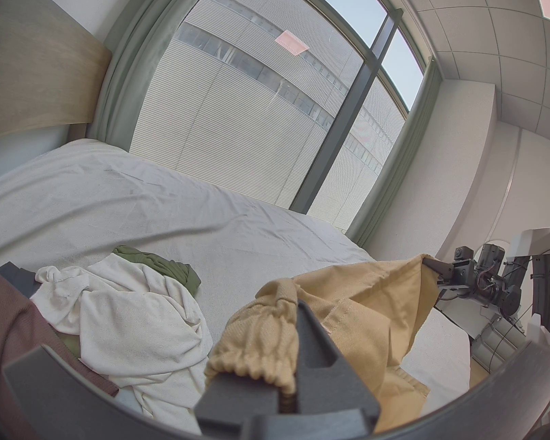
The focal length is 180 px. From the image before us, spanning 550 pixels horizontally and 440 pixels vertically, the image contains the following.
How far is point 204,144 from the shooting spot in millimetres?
1041

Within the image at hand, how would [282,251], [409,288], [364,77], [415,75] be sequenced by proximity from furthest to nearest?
[415,75] > [364,77] > [282,251] > [409,288]

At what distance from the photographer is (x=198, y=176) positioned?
110.8 centimetres

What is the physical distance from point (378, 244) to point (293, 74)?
77.32 inches

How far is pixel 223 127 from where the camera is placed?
104.8cm

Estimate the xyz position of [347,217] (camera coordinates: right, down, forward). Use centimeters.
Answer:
(81.2, -2.1, 188.9)

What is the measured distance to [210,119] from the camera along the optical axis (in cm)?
98.8

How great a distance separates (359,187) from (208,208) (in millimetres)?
1622

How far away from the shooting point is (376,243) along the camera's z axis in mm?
1933

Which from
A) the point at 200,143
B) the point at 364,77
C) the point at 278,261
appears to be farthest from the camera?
the point at 364,77

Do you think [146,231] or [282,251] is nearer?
[146,231]

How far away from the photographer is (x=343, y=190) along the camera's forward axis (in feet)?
5.507

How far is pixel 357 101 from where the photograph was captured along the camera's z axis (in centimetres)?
120.8

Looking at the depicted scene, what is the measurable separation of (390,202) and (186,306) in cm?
223.4

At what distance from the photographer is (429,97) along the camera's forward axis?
140.1cm

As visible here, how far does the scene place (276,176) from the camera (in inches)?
54.83

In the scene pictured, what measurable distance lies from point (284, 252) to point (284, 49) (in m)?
1.361

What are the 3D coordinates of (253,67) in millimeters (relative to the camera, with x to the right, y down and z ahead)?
(-156, -1013, 931)

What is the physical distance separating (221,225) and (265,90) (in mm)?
1015

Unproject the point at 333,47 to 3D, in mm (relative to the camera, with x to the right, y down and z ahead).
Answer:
(484, -1442, 1034)

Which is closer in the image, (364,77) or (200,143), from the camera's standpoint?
(200,143)

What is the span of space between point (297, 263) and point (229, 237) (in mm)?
254

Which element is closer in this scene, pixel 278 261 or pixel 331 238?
pixel 278 261
